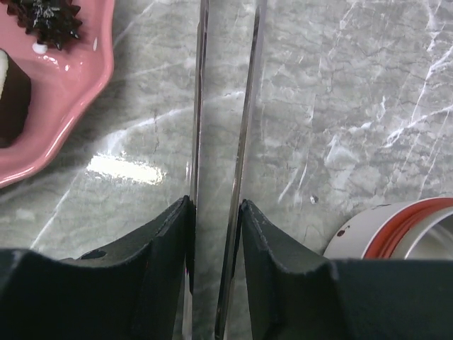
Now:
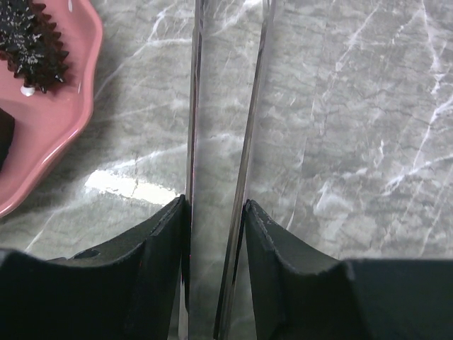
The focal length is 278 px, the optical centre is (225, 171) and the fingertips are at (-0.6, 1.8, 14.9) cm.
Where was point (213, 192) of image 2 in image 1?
[231, 147]
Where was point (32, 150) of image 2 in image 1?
[52, 111]
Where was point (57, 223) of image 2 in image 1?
[83, 182]
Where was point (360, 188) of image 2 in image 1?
[365, 140]
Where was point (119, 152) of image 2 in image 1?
[137, 111]
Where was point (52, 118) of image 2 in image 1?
[68, 78]
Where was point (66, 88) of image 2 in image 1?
[79, 46]
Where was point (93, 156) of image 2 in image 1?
[112, 115]
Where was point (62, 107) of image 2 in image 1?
[78, 66]
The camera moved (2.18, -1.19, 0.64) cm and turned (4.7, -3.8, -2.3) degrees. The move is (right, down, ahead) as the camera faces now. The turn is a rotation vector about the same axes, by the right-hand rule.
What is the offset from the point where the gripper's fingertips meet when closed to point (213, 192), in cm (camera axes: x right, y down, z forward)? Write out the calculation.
Match in image 1: (231, 147)
Lens distortion: small
Without the rotation = (231, 147) rotated by (-4.7, 3.8, 2.3) degrees = (250, 170)
Parallax in x = 250 - 213 = 37 px
Pixels from centre = 250 - 225 = 25 px
Depth = (focal length * move right - pixels from centre * move ahead) / parallax = (278 * 2.18 - 25 * 0.64) / 37 = (606.04 - 16) / 37 = 590.04 / 37 = 15.9 cm
Right of the camera = (x - centre x) * depth / focal length = (213 - 225) * 15.9 / 278 = -0.7 cm
Down from the camera = (y - centre y) * depth / focal length = (192 - 171) * 15.9 / 278 = 1.2 cm
From the fingertips = (right, down, depth) - fingertips = (-0.7, 1.2, 15.9) - (-0.6, 1.8, 14.9) = (-0.1, -0.6, 1.0) cm
Between the fingers? maybe
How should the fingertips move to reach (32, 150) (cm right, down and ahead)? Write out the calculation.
Match in image 1: (52, 111)
Lens distortion: small
Without the rotation = (52, 111) rotated by (-4.7, 3.8, 2.3) degrees = (81, 130)
Parallax in x = 81 - 32 = 49 px
Pixels from centre = 81 - 225 = -144 px
Depth = (focal length * move right - pixels from centre * move ahead) / parallax = (278 * 2.18 - (-144) * 0.64) / 49 = (606.04 - (-92.16)) / 49 = 698.2 / 49 = 14.2 cm
Right of the camera = (x - centre x) * depth / focal length = (32 - 225) * 14.2 / 278 = -9.9 cm
Down from the camera = (y - centre y) * depth / focal length = (150 - 171) * 14.2 / 278 = -1.1 cm
From the fingertips = (right, down, depth) - fingertips = (-9.9, -1.1, 14.2) - (-0.6, 1.8, 14.9) = (-9.3, -2.9, -0.7) cm
Between the fingers? no
